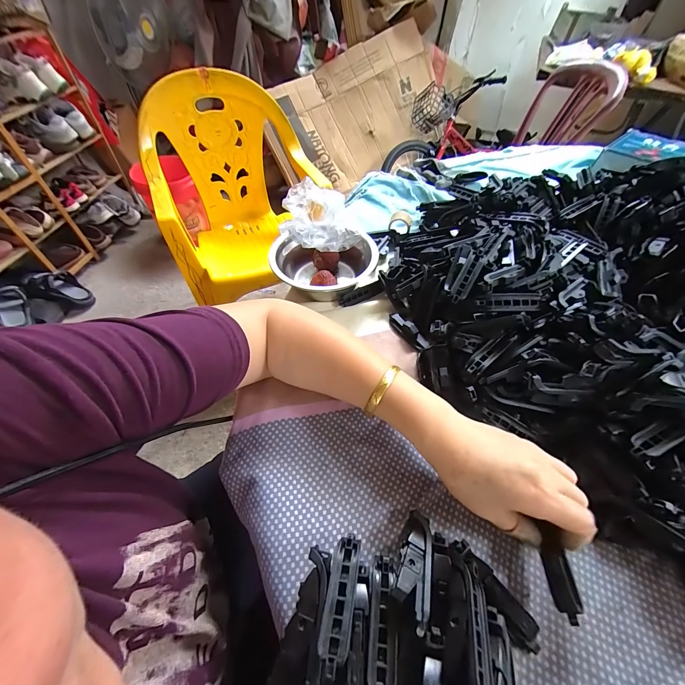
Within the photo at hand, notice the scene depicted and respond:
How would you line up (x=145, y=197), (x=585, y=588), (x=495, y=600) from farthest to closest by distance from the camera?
1. (x=145, y=197)
2. (x=585, y=588)
3. (x=495, y=600)

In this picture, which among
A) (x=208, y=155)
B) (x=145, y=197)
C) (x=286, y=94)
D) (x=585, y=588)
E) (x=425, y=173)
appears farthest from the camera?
(x=286, y=94)

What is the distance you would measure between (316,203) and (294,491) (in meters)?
0.340

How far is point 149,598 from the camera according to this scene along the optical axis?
0.215m

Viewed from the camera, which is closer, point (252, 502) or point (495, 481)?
point (495, 481)

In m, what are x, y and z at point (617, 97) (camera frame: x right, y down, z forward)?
(0.939, -0.837, 1.026)

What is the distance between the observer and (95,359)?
19.0 cm

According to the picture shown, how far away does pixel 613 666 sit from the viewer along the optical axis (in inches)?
8.02

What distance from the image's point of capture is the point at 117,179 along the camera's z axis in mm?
2032

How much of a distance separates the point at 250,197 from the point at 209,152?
20.8cm

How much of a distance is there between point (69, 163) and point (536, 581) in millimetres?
2621

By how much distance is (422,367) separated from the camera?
31.6 cm

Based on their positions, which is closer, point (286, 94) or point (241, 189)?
point (241, 189)

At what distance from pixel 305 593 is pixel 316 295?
0.965 feet

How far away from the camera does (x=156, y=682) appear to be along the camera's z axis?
0.210 meters

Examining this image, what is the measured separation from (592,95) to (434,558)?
169.0 centimetres

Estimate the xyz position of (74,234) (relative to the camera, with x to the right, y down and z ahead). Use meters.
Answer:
(-1.534, -0.620, 1.716)

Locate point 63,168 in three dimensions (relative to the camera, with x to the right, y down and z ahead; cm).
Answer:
(-164.2, -102.8, 177.0)

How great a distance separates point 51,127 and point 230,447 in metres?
2.214

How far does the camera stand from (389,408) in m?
0.254

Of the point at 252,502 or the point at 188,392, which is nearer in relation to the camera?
the point at 188,392

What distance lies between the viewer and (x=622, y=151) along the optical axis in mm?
586

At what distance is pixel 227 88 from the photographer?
3.703 feet
